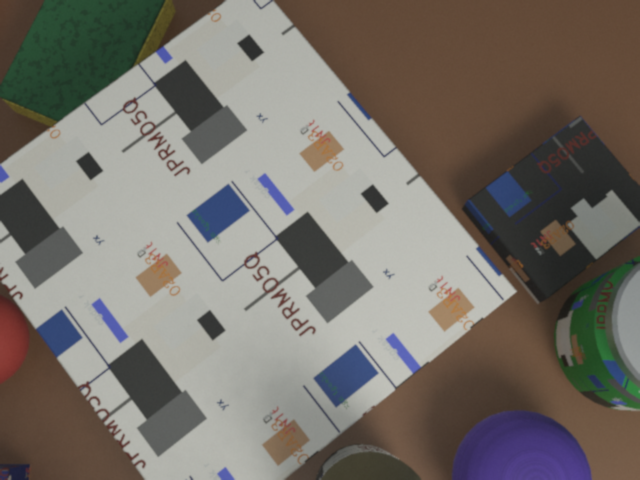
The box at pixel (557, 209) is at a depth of 52.5 cm.
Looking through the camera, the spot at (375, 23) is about 57.5 cm away.
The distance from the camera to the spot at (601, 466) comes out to 52.1 cm.
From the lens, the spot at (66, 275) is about 46.2 cm away.
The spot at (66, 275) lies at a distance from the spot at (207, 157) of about 9.6 cm.
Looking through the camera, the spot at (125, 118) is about 47.9 cm away.
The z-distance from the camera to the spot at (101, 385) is 45.2 cm.
